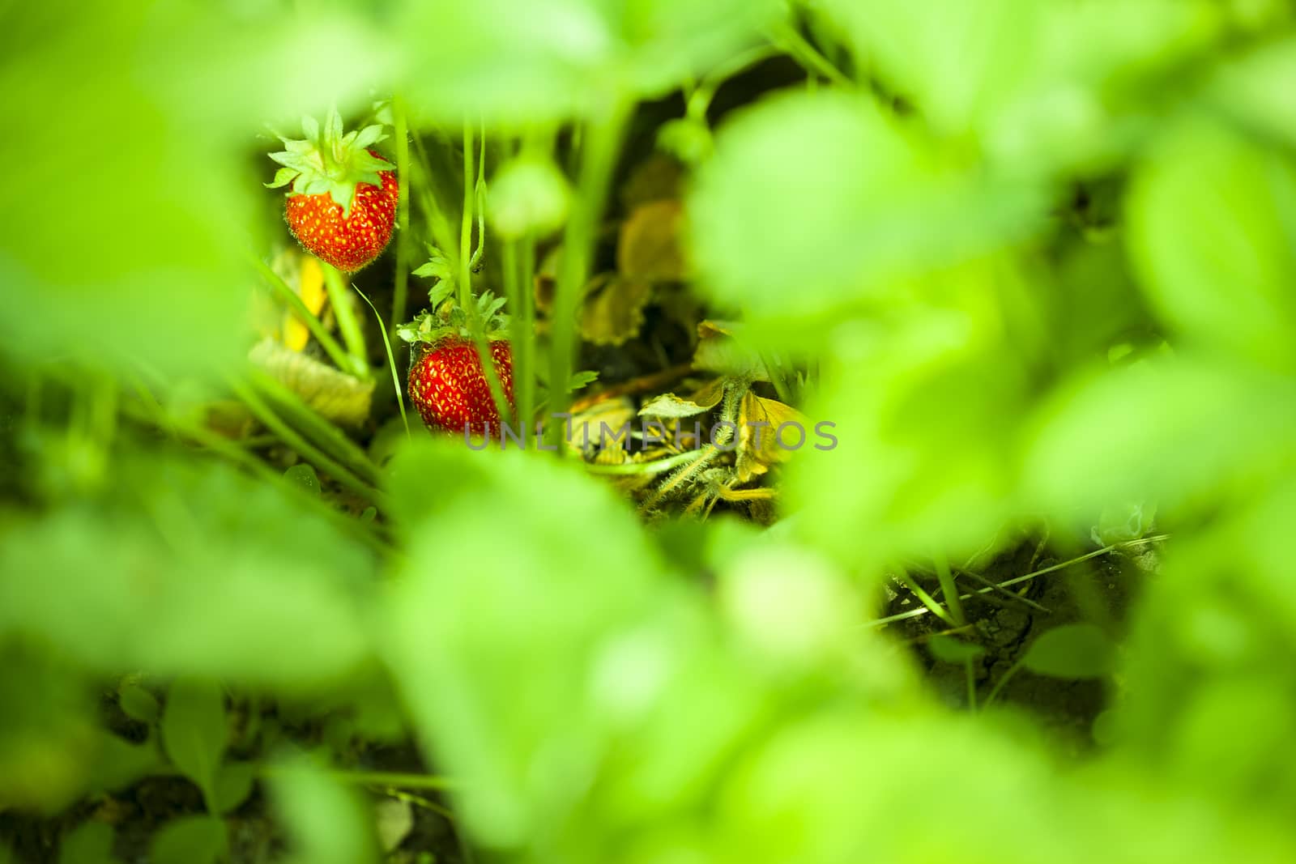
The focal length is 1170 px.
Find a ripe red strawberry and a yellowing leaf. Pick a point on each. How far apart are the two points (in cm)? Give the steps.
Ripe red strawberry: pixel (338, 193), depth ≈ 31.6 cm
Yellowing leaf: pixel (766, 436), depth ≈ 30.9 cm
Difference across the image ≈ 13.2 cm
Depth difference = 31.6 - 30.9 = 0.7 cm
Distance = √(difference across the image² + depth difference²) = √(13.2² + 0.7²) = 13.2 cm
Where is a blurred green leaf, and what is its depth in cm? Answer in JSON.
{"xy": [509, 623], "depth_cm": 17.7}
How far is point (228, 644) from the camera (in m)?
0.181
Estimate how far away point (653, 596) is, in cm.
18.2
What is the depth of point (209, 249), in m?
0.174
